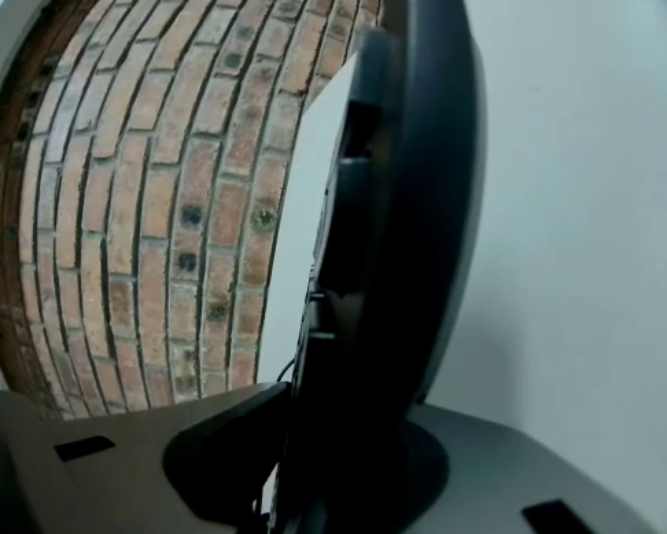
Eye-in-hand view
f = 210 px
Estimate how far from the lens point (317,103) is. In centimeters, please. 31.5cm
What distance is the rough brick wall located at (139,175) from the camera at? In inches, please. 11.0in
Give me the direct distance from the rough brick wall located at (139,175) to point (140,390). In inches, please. 19.3in
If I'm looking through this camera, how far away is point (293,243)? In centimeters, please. 32.8cm
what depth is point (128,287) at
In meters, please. 0.302m
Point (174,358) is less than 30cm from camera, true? no
